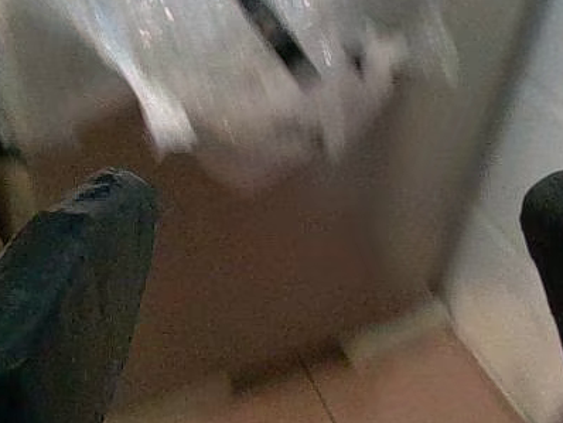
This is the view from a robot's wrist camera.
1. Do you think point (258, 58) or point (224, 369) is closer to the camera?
point (258, 58)
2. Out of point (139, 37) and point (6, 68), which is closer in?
point (139, 37)
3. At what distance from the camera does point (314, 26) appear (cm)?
38.9 cm
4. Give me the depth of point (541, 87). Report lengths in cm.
76.0 cm
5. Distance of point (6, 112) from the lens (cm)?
45.9 cm
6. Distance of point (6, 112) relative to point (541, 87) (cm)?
65.2 cm
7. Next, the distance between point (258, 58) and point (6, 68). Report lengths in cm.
19.7 cm
